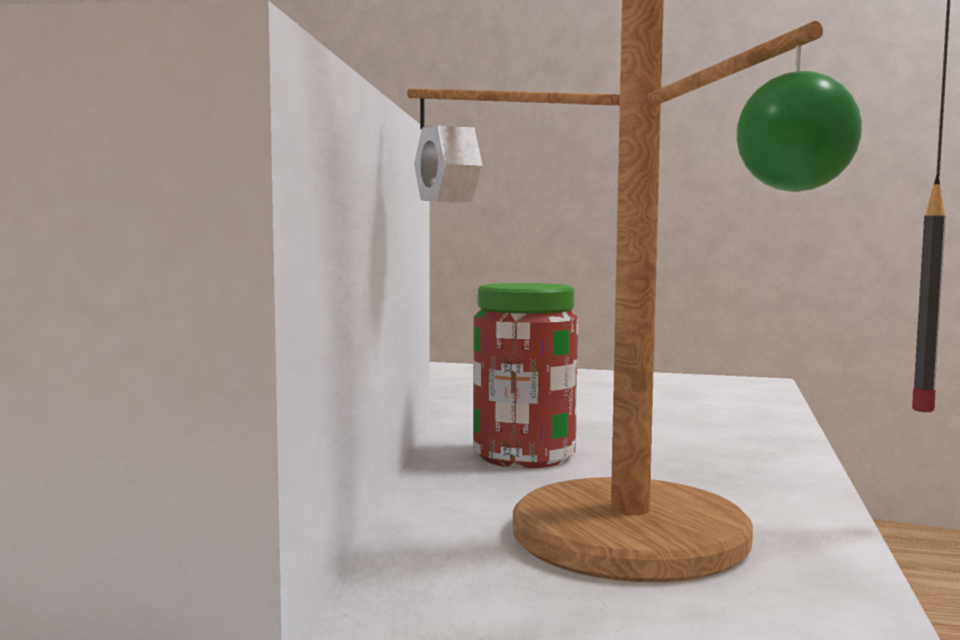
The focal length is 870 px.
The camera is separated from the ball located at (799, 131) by 29.5 centimeters.
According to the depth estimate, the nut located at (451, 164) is 43.4 centimeters from the camera.
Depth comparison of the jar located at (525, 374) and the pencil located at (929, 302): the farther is the jar.
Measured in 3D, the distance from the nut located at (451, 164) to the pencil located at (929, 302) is 24.4 centimeters.
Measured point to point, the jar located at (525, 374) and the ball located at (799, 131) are 26.6 centimeters apart.
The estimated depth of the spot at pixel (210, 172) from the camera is 27.7 centimeters.
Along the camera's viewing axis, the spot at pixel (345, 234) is 37.9 centimeters out.
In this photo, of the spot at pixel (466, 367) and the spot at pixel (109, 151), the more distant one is the spot at pixel (466, 367).
